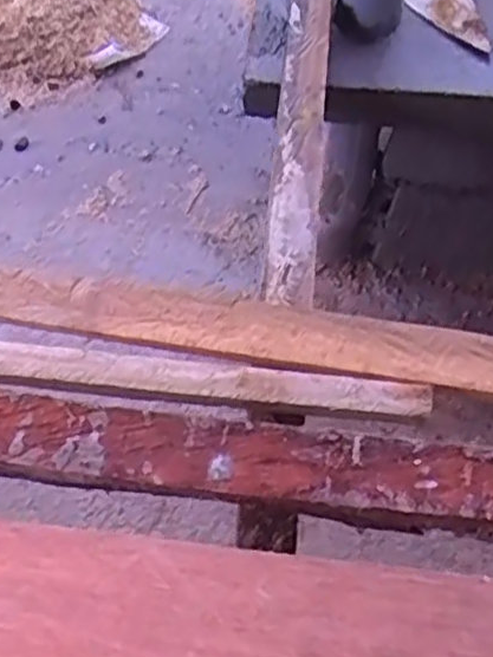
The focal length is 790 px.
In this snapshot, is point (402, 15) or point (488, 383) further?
point (402, 15)

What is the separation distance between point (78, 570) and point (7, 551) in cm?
5.4

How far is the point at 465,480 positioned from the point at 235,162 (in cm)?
110.9

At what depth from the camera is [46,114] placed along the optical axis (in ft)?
5.466

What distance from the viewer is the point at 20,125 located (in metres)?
1.649

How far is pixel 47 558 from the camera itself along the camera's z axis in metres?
0.567

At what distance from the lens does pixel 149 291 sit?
735mm

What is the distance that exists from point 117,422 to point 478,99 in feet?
2.132

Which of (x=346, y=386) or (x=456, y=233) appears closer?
(x=346, y=386)

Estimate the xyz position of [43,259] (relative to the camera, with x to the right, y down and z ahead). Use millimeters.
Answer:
(-371, -126, 1439)

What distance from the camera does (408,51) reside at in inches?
39.24

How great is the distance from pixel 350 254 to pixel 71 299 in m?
0.741

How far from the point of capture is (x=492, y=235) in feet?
4.267

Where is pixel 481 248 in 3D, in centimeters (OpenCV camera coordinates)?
(39.9, -13.5, 133.4)

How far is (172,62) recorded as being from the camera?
1.788m

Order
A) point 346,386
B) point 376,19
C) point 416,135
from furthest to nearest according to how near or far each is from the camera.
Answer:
point 416,135, point 376,19, point 346,386

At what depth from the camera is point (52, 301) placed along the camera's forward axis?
28.98 inches

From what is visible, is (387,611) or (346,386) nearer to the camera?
(387,611)

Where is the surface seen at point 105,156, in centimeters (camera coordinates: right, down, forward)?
(-28.8, -35.2, 161.8)

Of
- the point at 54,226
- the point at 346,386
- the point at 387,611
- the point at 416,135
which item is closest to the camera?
the point at 387,611

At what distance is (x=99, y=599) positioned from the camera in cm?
55.6

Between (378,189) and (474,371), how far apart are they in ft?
2.090

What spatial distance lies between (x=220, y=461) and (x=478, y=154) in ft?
2.358
